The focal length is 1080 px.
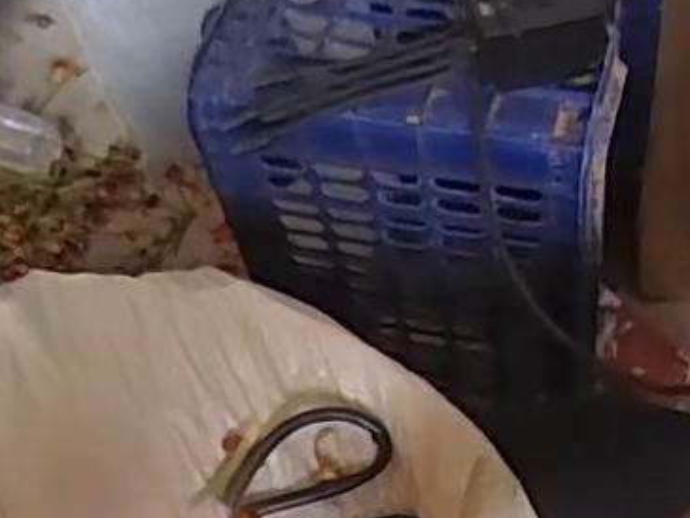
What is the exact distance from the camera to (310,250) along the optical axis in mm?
835

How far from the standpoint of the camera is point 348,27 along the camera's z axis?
756mm

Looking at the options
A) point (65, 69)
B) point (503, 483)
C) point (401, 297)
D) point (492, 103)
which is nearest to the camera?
point (503, 483)

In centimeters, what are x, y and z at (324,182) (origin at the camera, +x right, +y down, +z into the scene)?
(-1.3, -5.2, 76.9)

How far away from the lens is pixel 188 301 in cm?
66.8

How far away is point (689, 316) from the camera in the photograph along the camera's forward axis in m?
1.086

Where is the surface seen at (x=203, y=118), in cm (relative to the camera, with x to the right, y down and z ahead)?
(-9.2, -9.2, 74.7)

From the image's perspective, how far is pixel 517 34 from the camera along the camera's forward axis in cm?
65.7

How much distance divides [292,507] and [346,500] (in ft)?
0.103

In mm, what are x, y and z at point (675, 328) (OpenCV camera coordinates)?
(340, 70, 1081)

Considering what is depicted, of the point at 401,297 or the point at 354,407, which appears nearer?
the point at 354,407

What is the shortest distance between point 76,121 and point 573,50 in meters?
0.860

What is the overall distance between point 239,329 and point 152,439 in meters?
0.083

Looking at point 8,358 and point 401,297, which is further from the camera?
point 401,297

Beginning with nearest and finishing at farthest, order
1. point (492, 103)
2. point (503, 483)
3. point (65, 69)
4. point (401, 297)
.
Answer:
point (503, 483), point (492, 103), point (401, 297), point (65, 69)

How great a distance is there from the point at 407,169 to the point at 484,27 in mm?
109

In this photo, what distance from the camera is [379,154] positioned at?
0.723 metres

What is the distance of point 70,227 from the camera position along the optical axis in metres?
1.277

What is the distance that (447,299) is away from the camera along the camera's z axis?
828 mm

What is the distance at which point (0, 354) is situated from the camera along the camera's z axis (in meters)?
0.612

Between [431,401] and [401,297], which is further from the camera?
[401,297]

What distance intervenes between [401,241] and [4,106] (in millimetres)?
746

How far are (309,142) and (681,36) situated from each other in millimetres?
494
